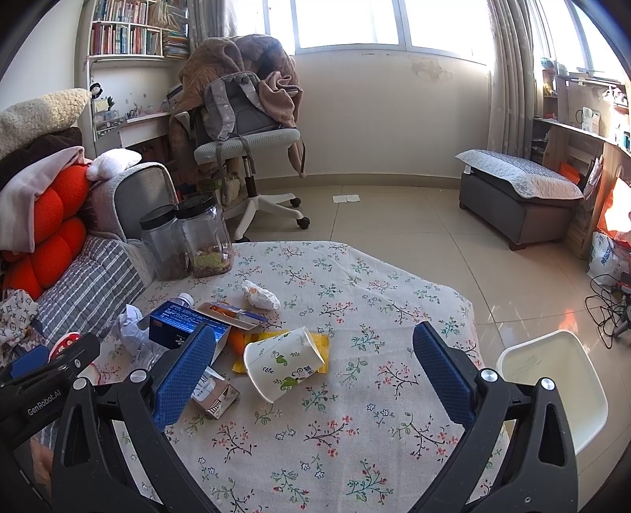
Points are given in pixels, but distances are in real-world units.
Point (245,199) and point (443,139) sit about 143.4 centimeters from each other.
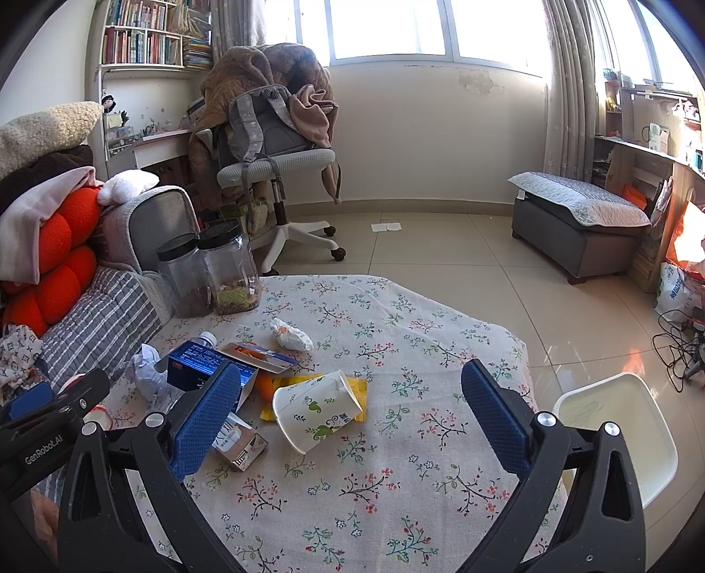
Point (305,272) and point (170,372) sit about 90.7 centimeters from each other.
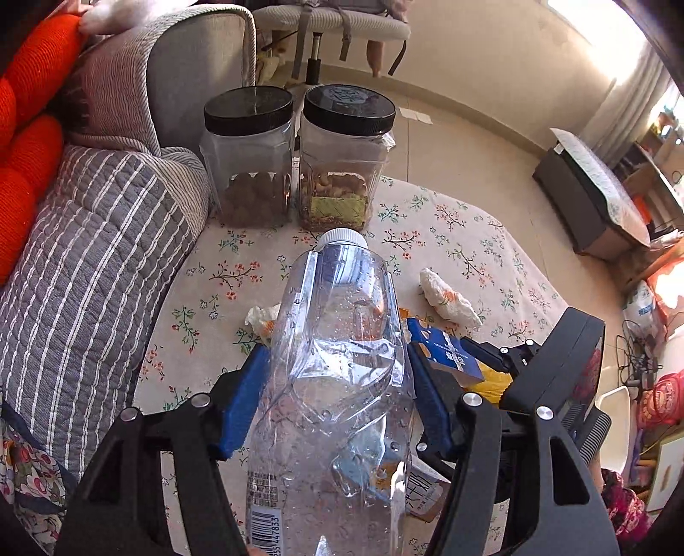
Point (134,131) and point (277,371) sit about 26.2 centimeters from each other.
